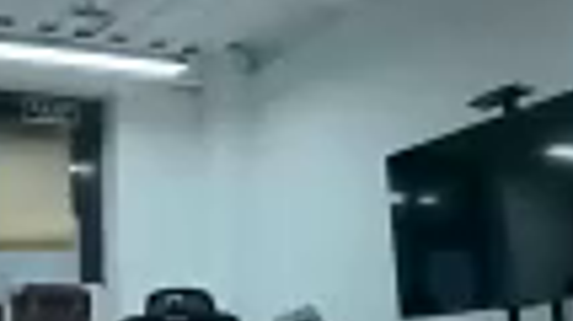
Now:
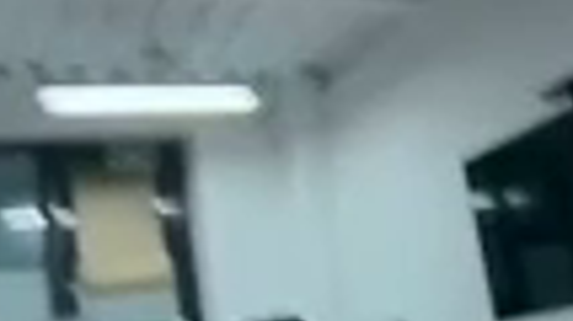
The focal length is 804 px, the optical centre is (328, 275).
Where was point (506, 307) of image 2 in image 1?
[411, 303]
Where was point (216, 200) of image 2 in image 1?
[131, 166]
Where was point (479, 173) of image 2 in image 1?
[398, 170]
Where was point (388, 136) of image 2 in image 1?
[312, 123]
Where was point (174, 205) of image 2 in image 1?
[88, 167]
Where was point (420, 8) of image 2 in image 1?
[361, 3]
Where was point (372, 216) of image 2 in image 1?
[287, 200]
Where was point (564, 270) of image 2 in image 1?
[468, 274]
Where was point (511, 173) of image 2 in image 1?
[428, 174]
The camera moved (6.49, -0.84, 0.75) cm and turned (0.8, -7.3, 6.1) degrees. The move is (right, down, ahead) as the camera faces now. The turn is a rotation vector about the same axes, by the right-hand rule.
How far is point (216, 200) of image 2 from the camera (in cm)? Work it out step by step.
Same point in image 1: (131, 166)
Lens distortion: small
Without the rotation = (131, 166) rotated by (-0.8, 7.3, -6.1) degrees = (227, 195)
Shift in x = 227 - 216 = 11 px
Pixels from centre = 227 - 328 = -101 px
Depth = (focal length · move right - pixels from centre · move ahead) / shift = (804 · 6.49 - (-101) · 0.75) / 11 = (5217.96 - (-75.75)) / 11 = 5293.71 / 11 = 481.2 cm
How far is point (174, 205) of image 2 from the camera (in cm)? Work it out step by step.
Same point in image 1: (88, 167)
Lens distortion: too large to triangulate
Depth by eye ≈ 484.3 cm
